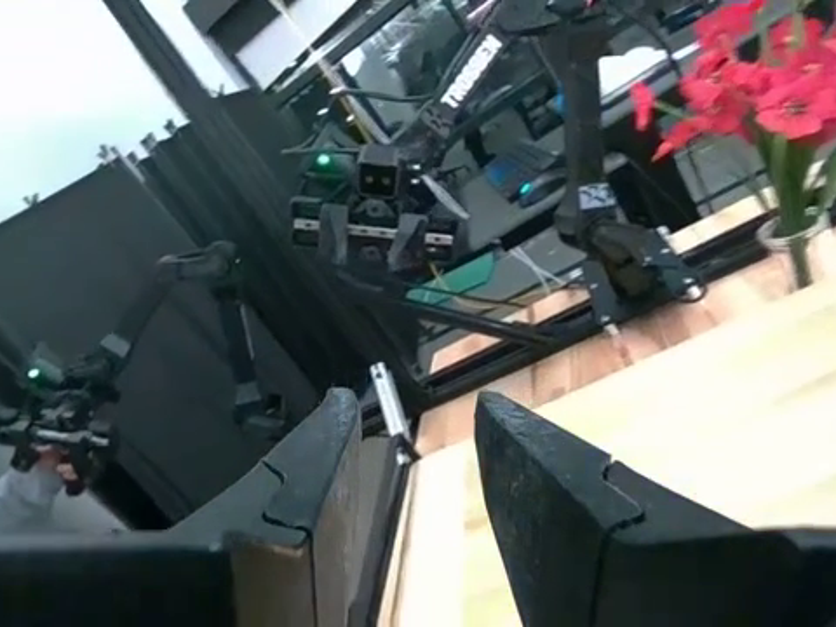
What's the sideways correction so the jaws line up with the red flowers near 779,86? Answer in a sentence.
In the left-right direction, the red flowers near 779,86 is displaced from the claw by 23.7 centimeters right.

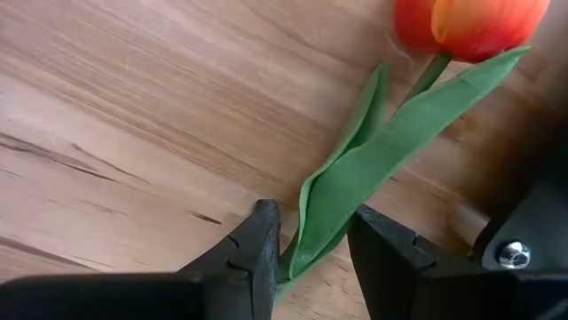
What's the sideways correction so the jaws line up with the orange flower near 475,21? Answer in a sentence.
In the left-right direction, the orange flower near 475,21 is displaced from the claw by 3.5 centimeters right.

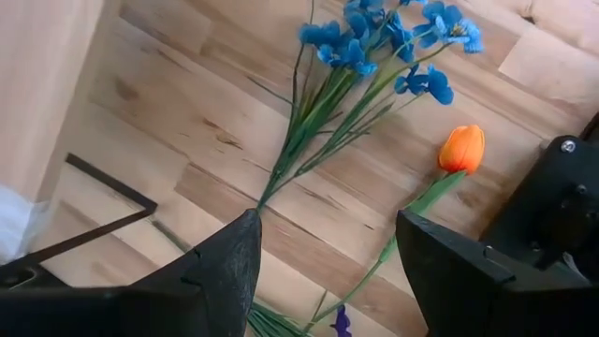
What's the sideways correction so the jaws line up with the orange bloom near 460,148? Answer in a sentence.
In the left-right direction, the orange bloom near 460,148 is displaced from the claw by 11.8 centimeters right.

